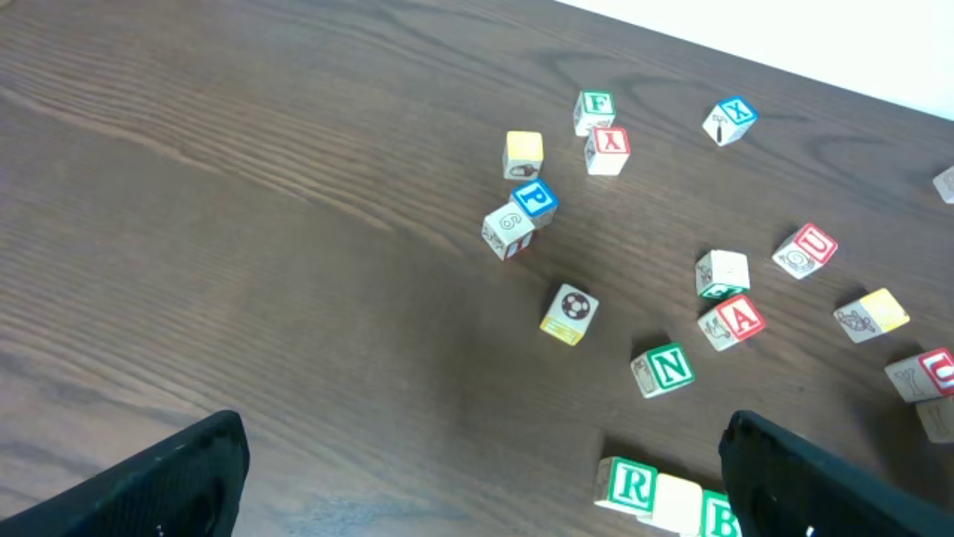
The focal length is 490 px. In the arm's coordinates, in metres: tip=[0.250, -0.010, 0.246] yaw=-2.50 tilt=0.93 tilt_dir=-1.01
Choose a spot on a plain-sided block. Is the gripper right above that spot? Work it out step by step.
Plain-sided block: pixel (720, 267)
Going straight down, the gripper lands at: (434, 491)
Error right in the picture ≈ 0.216 m
Error up in the picture ≈ 0.163 m
Picture right, in the arm's axes = (cos(yaw), sin(yaw)) = (cos(-2.50), sin(-2.50)) = (-0.801, -0.598)
Picture up, in the arm's axes = (-sin(yaw), cos(yaw)) = (0.598, -0.801)
Move = error right × picture right + error up × picture up = 0.216 × (-0.801, -0.598) + 0.163 × (0.598, -0.801) = (-0.076, -0.260) m
Goal = tip + move = (0.250, -0.010) + (-0.076, -0.260) = (0.174, -0.270) m
Distance to move = √((-0.076)² + (-0.260)²) = 0.271 m
Lined up (within 0.02 m)? 0.271 ≥ 0.02, so no
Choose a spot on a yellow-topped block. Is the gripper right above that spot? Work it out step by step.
Yellow-topped block: pixel (880, 303)
Going straight down, the gripper lands at: (434, 491)
Error right in the picture ≈ 0.344 m
Error up in the picture ≈ 0.138 m
Picture right, in the arm's axes = (cos(yaw), sin(yaw)) = (cos(-2.50), sin(-2.50)) = (-0.801, -0.598)
Picture up, in the arm's axes = (-sin(yaw), cos(yaw)) = (0.598, -0.801)
Move = error right × picture right + error up × picture up = 0.344 × (-0.801, -0.598) + 0.138 × (0.598, -0.801) = (-0.193, -0.316) m
Goal = tip + move = (0.250, -0.010) + (-0.193, -0.316) = (0.057, -0.326) m
Distance to move = √((-0.193)² + (-0.316)²) = 0.370 m
Lined up (within 0.02 m)? 0.370 ≥ 0.02, so no
